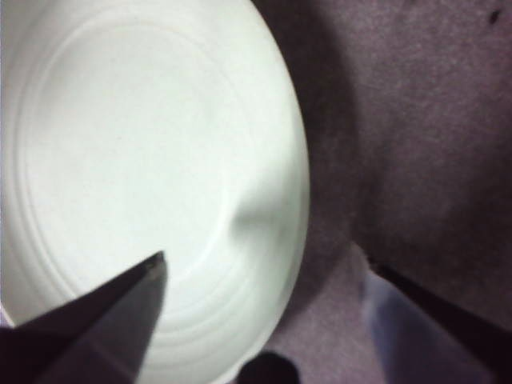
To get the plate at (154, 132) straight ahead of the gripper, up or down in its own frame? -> Up
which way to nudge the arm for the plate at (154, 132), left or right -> Left
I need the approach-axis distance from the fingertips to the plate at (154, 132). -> Roughly 4.4 centimetres
